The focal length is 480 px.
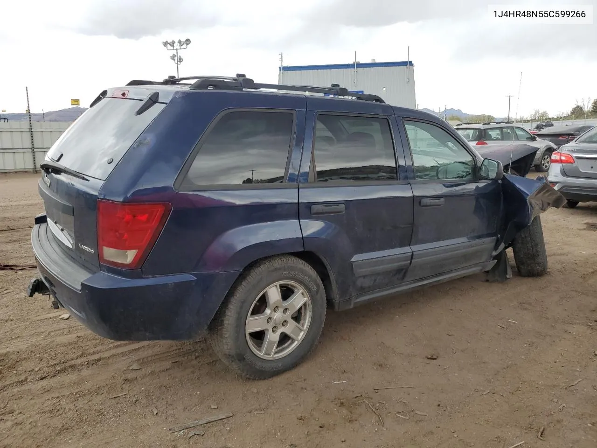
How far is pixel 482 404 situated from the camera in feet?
9.29

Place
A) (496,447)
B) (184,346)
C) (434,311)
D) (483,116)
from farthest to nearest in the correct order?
(483,116) → (434,311) → (184,346) → (496,447)

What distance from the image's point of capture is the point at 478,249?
14.1 feet

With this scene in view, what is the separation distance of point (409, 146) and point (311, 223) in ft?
3.97

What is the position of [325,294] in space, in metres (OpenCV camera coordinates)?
(0.19, 0.49, 3.36)

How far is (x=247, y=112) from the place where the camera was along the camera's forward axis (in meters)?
2.94

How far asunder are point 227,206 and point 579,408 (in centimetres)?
236

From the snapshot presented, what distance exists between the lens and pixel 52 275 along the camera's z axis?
9.42ft

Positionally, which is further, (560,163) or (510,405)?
(560,163)

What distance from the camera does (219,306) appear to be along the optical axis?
9.16 feet

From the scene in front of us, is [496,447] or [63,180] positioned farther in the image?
[63,180]

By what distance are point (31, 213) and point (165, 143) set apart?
6977mm

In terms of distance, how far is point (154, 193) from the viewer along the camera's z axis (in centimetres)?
251

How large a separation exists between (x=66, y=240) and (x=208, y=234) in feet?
3.13

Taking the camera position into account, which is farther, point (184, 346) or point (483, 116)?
point (483, 116)

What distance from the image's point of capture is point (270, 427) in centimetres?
263

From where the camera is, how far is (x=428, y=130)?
404 centimetres

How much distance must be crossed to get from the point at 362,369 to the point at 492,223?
81.6 inches

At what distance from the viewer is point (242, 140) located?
290 centimetres

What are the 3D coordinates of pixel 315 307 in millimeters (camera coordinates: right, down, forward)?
(118, 561, 3209)

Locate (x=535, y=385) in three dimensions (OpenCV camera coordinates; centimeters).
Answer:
(151, 102, 302)

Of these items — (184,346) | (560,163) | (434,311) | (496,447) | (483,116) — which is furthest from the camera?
(483,116)

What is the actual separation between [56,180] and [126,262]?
0.92 metres
